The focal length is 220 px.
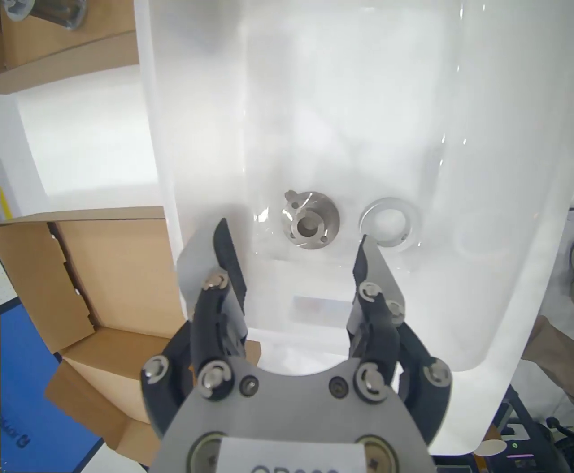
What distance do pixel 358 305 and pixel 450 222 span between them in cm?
15.7

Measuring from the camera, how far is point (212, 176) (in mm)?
163

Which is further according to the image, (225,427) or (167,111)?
(167,111)

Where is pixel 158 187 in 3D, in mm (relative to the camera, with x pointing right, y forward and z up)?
(-131, 223, 54)

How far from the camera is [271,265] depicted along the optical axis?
0.224 m

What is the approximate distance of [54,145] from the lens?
0.230 m

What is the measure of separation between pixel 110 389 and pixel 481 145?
532 mm

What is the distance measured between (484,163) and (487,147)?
0.041 feet

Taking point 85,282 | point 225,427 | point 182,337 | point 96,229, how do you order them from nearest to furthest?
point 225,427 < point 182,337 < point 96,229 < point 85,282

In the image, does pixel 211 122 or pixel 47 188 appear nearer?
pixel 211 122

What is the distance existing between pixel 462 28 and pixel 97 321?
539 mm

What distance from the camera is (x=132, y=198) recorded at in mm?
233

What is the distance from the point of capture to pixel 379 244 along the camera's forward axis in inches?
7.72

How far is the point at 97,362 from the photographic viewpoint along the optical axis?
26.9 centimetres

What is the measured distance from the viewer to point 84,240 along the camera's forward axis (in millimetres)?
262

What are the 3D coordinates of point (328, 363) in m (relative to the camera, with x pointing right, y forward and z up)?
(0.057, 0.261, -0.155)

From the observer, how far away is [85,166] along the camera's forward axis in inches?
9.12
